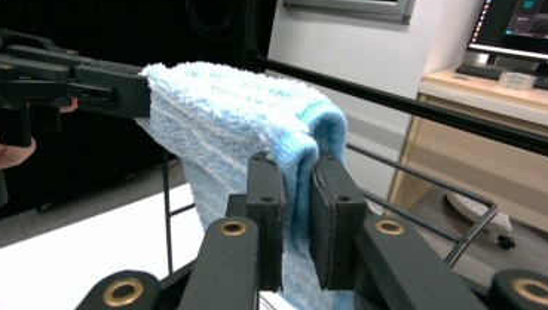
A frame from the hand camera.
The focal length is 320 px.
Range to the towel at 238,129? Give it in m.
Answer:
Roughly 0.116 m.
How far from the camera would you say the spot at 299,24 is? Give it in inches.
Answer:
Roughly 62.2 in.
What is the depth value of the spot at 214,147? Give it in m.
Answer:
Roughly 0.134 m.
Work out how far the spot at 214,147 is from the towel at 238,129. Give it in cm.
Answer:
Roughly 2.2 cm.
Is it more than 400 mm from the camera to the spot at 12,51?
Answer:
Nope.
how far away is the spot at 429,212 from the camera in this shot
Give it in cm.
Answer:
Roughly 172.7 cm.
